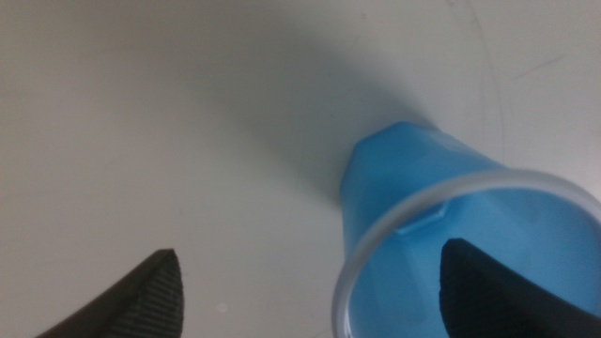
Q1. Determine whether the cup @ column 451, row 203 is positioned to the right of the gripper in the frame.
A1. Yes.

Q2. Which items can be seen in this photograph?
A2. A blue cup with a whitish rim and two dark gripper fingers are in view.

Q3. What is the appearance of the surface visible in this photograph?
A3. The surface is plain, pale and greyish-beige, with a soft shadow across it.

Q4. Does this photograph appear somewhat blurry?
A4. Yes, it appears somewhat blurry.

